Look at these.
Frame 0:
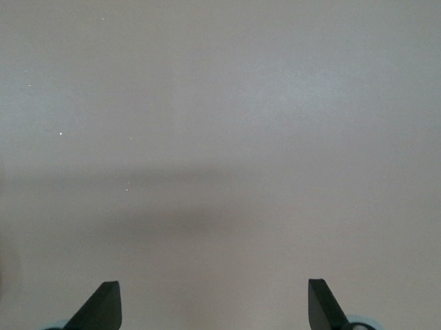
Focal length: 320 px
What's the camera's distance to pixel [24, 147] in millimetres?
610
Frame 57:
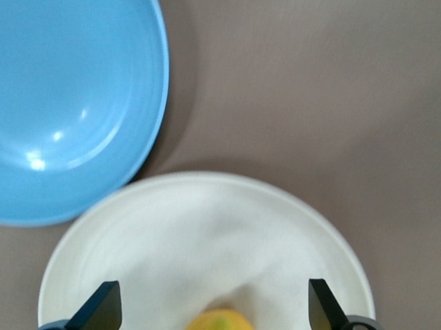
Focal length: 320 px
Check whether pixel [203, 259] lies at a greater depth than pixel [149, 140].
Yes.
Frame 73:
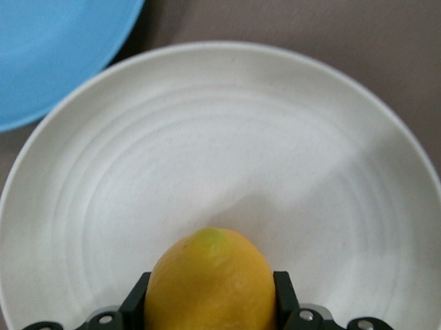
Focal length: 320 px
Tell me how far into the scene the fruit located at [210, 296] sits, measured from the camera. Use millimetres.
119
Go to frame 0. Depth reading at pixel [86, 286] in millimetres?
634
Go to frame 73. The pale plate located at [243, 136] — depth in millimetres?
167
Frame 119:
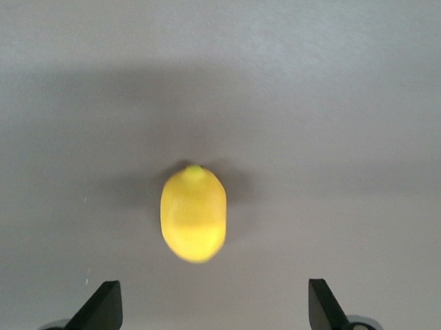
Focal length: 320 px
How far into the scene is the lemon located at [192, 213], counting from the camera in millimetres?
262
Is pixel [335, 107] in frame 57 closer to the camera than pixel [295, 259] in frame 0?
Yes.
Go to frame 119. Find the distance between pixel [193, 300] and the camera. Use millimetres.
354
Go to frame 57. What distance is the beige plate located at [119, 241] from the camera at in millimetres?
226
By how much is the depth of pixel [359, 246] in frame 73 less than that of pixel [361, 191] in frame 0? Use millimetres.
399
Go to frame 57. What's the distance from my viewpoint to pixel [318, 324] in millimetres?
128
